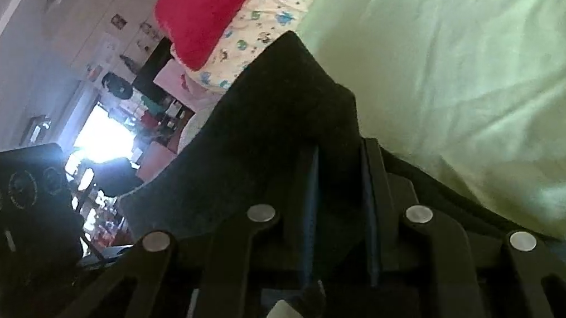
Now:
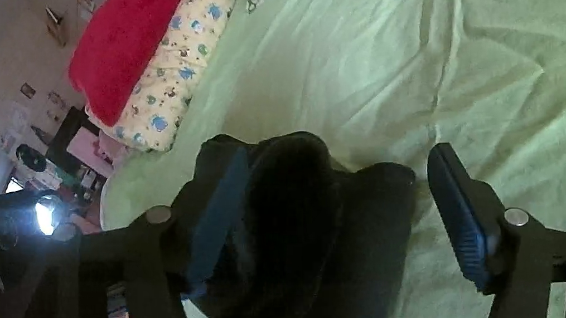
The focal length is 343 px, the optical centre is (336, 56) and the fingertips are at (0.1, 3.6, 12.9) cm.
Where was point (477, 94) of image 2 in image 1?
out of view
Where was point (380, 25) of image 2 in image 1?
[532, 2]
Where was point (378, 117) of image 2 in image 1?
[528, 136]
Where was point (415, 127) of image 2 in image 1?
out of view
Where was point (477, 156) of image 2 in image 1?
out of view
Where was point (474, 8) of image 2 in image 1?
out of view
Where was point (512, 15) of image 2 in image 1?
out of view
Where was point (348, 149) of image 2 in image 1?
[482, 170]
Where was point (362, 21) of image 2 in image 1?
out of view
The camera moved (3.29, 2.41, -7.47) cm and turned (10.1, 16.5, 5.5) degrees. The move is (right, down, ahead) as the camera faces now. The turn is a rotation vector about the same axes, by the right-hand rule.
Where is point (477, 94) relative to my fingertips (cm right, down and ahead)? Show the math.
In image 1: out of view, so can't triangulate
Estimated depth ≈ 18.6 cm
Right of the camera ≈ 8.1 cm
Down from the camera ≈ 2.2 cm
Offset = (right, down, depth) - fingertips = (8.1, 2.2, 18.6) - (0.1, 3.6, 12.9) = (8.0, -1.4, 5.7) cm
Would the fingertips close on that exact spot? no
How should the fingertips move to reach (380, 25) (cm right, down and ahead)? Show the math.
In image 1: (532, 2)
Lens distortion: too large to triangulate
Estimated depth ≈ 34.3 cm
Right of the camera = (x - centre x) * depth / focal length = (380 - 336) * 34.3 / 343 = 4.4 cm
Down from the camera = (y - centre y) * depth / focal length = (25 - 56) * 34.3 / 343 = -3.1 cm
Offset = (right, down, depth) - fingertips = (4.4, -3.1, 34.3) - (0.1, 3.6, 12.9) = (4.3, -6.7, 21.4) cm
Would the fingertips close on that exact spot? no
